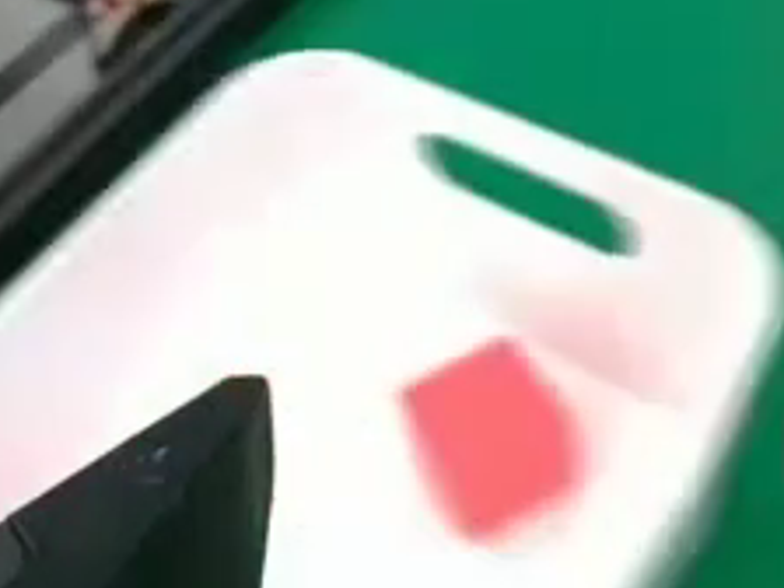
### I'd like to know the width of the red block at column 491, row 421. Answer in a sentence.
It measures about 3.6 cm.

### Not the pixel distance, the real one: how far is the red block at column 491, row 421 from the white tray at column 281, row 253? Tell me briefly.
Best guess: 7.3 cm.

